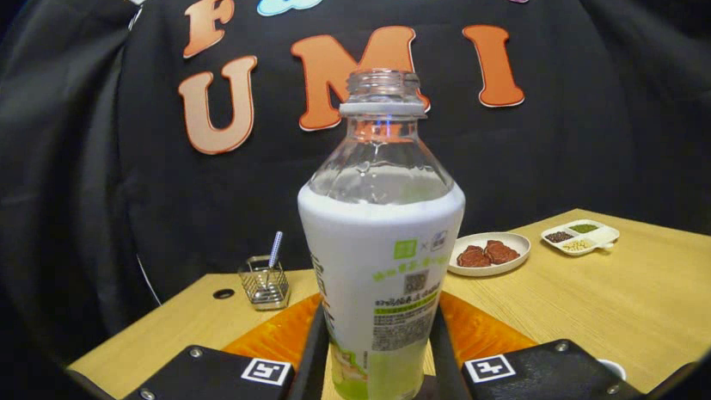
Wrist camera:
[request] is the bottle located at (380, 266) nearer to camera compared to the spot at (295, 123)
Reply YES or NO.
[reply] YES
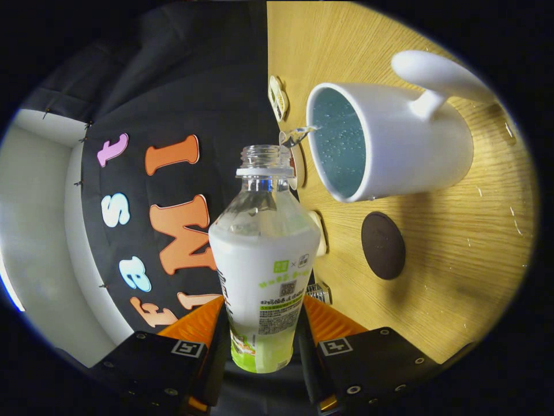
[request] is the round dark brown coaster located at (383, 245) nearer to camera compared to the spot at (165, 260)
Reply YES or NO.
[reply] YES
